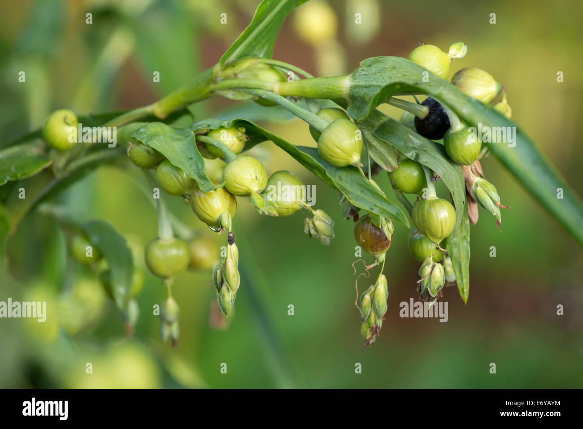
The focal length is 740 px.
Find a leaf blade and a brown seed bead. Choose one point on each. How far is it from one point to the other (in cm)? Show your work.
Leaf blade: at (176, 149), depth ≈ 13.6 cm
Brown seed bead: at (371, 237), depth ≈ 13.7 cm
Difference across the image ≈ 3.9 cm
Depth difference = 13.7 − 13.6 = 0.1 cm
Straight-line distance = √(difference across the image² + depth difference²) = √(3.9² + 0.1²) = 3.9 cm
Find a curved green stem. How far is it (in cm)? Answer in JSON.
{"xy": [293, 108], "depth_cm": 13.3}
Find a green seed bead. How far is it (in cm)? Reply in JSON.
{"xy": [477, 84], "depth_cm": 13.6}
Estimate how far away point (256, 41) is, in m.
0.148
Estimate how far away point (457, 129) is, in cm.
13.2
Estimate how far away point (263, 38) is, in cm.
14.9
